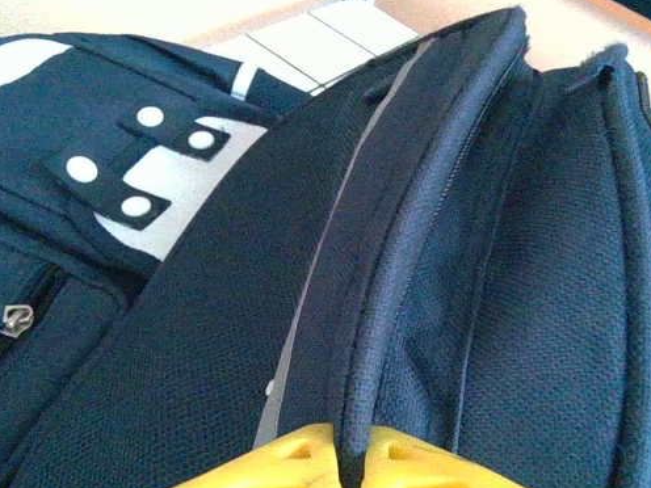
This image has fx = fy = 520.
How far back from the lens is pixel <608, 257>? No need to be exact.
10 centimeters.
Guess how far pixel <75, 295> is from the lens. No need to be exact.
23 centimeters.
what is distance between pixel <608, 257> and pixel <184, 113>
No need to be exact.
26 centimeters.
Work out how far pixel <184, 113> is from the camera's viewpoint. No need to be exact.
31 centimeters.
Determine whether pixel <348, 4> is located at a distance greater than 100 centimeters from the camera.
No.
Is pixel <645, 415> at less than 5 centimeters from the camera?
No.
